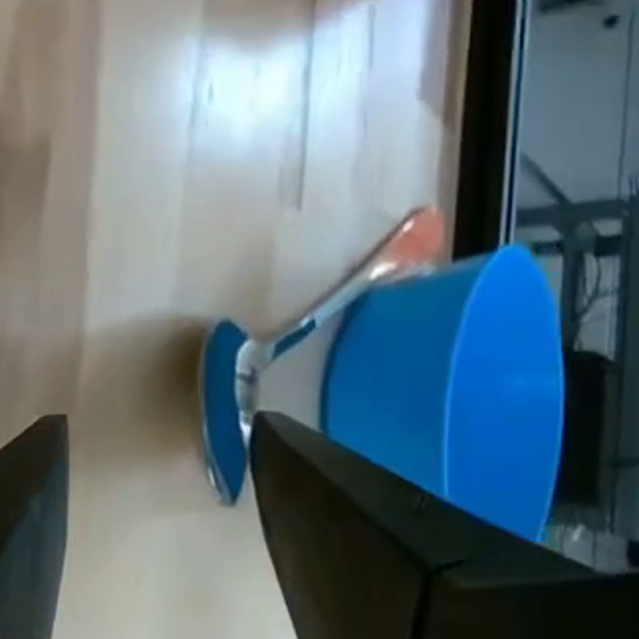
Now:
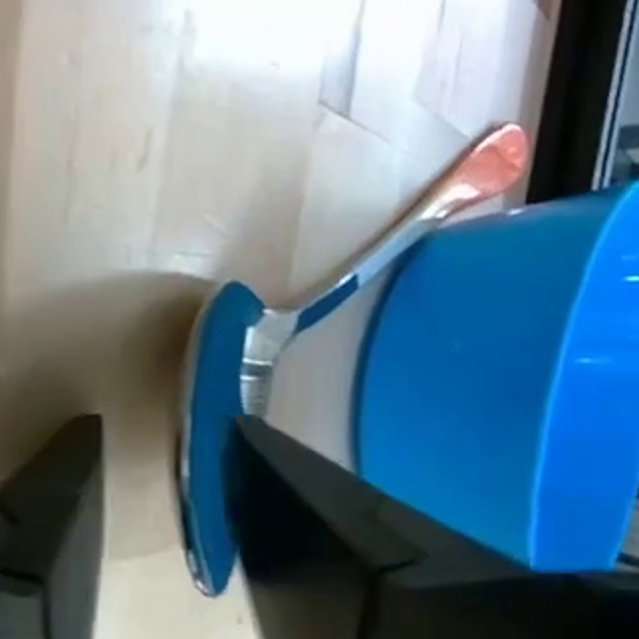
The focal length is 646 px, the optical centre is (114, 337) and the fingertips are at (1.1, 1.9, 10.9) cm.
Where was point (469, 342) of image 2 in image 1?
[398, 363]
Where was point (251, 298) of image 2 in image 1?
[238, 332]
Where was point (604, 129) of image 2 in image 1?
[503, 210]
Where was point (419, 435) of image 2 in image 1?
[371, 432]
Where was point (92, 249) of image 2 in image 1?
[136, 296]
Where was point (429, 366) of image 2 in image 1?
[373, 381]
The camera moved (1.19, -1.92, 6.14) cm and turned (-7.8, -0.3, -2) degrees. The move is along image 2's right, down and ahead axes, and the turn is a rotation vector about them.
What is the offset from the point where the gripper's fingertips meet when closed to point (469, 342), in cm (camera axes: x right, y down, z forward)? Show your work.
Same point in image 1: (398, 363)
Lens distortion: small
Without the rotation = (398, 363) rotated by (7.8, 0.3, 2) degrees = (403, 285)
Shift in x = 403 - 469 = -66 px
Pixels from centre = 403 - 114 = 289 px
Depth = (focal length * move right - pixels from centre * move ahead) / shift = (646 * 1.19 - 289 * 6.14) / (-66) = (768.74 - 1774.46) / (-66) = -1005.72 / (-66) = 15.2 cm
Right of the camera = (x - centre x) * depth / focal length = (469 - 114) * 15.2 / 646 = 8.4 cm
Down from the camera = (y - centre y) * depth / focal length = (342 - 337) * 15.2 / 646 = 0.1 cm
Offset = (right, down, depth) - fingertips = (8.4, 0.1, 15.2) - (1.1, 1.9, 10.9) = (7.3, -1.8, 4.3) cm
Would the fingertips close on that exact spot? no
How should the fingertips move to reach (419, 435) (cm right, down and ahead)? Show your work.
Same point in image 1: (371, 432)
Lens distortion: small
Without the rotation = (371, 432) rotated by (7.8, 0.3, 2) degrees = (370, 352)
Shift in y = 352 - 435 = -83 px
Pixels from centre = 352 - 337 = 15 px
Depth = (focal length * move down - pixels from centre * move ahead) / shift = (646 * (-1.92) - 15 * 6.14) / (-83) = (-1240.32 - 92.1) / (-83) = -1332.42 / (-83) = 16.1 cm
Right of the camera = (x - centre x) * depth / focal length = (419 - 114) * 16.1 / 646 = 7.6 cm
Down from the camera = (y - centre y) * depth / focal length = (435 - 337) * 16.1 / 646 = 2.4 cm
Offset = (right, down, depth) - fingertips = (7.6, 2.4, 16.1) - (1.1, 1.9, 10.9) = (6.5, 0.5, 5.2) cm
Would the fingertips close on that exact spot? no
